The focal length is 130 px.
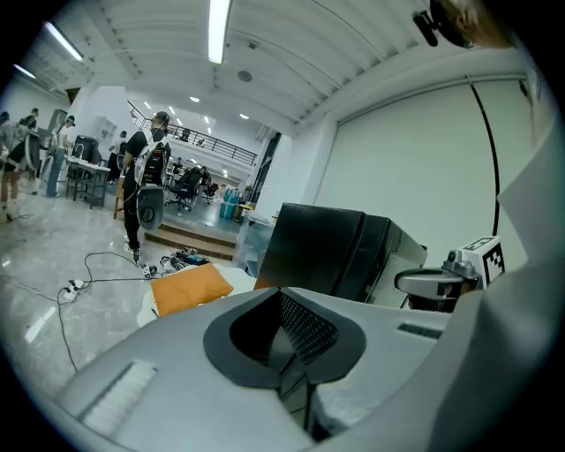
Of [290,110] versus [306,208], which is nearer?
[306,208]

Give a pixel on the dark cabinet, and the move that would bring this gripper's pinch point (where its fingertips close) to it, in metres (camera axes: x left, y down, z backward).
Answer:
[327, 251], offset (-0.082, 0.001, -0.131)

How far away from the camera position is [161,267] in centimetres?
115.8

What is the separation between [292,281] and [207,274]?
0.885 meters

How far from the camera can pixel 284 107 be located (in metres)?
2.046

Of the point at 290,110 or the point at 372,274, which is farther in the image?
the point at 290,110

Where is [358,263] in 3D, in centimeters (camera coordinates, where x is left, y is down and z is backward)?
(-12.0, 6.3, -18.0)

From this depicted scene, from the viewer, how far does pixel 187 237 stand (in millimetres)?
1932

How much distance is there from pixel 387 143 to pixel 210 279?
6.294 feet

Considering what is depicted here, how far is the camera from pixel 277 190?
256.8 centimetres

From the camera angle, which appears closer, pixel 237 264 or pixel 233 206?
pixel 237 264

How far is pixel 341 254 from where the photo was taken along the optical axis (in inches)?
8.18

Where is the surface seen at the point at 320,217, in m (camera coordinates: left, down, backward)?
(-0.090, -0.010, -0.288)

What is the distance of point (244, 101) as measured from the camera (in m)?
2.059

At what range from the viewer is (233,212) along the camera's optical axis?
382.0 cm

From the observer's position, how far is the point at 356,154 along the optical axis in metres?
1.282

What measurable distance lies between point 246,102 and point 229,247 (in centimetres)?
281.8

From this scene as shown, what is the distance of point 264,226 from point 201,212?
2588 mm
